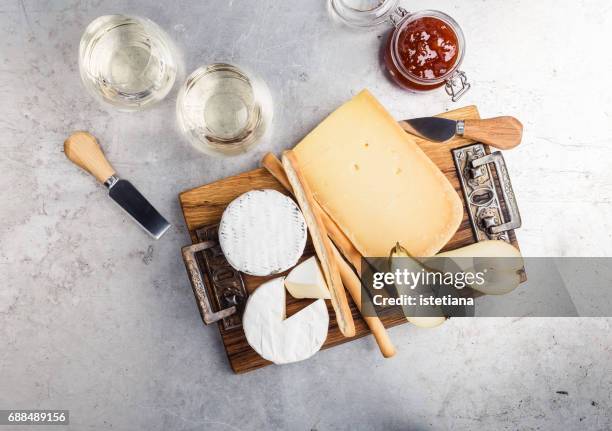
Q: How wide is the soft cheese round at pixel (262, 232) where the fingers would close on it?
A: 0.09 m
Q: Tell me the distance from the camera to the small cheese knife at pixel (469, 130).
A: 0.87 m
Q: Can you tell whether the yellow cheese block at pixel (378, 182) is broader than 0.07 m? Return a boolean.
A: true
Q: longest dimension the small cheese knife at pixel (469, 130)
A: 0.14 m
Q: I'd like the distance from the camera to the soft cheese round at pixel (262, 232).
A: 0.82 m
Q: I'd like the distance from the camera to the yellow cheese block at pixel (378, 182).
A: 0.87 m
